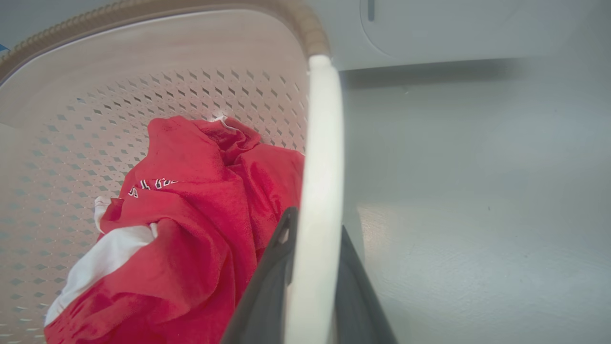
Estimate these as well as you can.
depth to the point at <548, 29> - 7 inches
